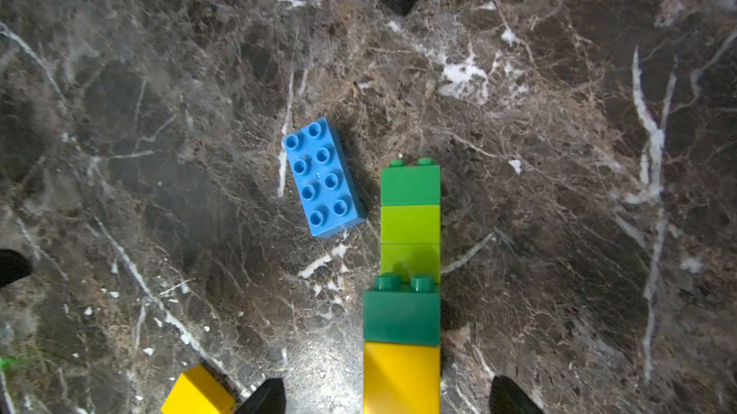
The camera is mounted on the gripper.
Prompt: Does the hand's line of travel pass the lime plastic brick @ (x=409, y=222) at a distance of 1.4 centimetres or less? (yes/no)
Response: no

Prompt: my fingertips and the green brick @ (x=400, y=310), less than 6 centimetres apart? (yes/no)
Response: yes

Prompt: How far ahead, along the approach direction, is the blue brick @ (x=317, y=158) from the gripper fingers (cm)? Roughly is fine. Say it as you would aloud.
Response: eleven centimetres

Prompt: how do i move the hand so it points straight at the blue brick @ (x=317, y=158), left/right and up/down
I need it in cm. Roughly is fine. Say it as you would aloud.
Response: four centimetres left, five centimetres up

